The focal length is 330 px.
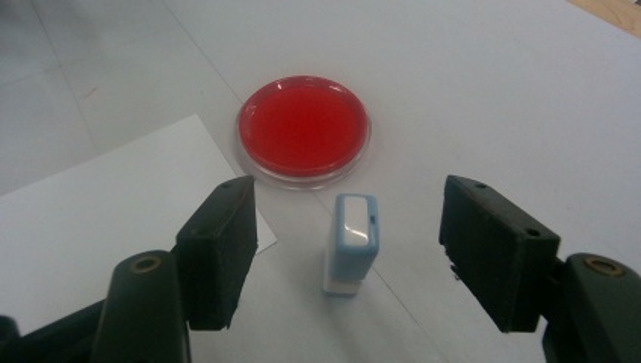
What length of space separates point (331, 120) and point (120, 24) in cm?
20.4

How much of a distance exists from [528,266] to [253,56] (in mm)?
230

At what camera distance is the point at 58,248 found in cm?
16.5

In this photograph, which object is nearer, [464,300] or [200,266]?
[200,266]

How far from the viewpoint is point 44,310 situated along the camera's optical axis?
15.0cm

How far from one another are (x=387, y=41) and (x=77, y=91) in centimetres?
22.8

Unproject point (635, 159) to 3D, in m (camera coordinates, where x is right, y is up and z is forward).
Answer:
(0.194, 0.013, 0.200)

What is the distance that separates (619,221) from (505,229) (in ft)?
0.54

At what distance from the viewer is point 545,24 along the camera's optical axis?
0.898 feet

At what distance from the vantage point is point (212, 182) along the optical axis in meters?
0.19

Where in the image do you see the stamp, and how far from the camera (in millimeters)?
(356, 244), 107 millimeters

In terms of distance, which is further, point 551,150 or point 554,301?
point 551,150

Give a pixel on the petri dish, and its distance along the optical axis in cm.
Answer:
(303, 127), 19.4 cm

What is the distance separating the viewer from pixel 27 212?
0.577 feet

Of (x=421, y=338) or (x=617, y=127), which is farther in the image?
(x=617, y=127)

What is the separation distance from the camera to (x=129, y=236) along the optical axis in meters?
0.17

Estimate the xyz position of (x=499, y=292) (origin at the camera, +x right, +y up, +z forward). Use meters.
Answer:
(0.041, -0.025, 0.074)

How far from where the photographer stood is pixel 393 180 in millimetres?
190

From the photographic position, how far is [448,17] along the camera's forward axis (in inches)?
10.93
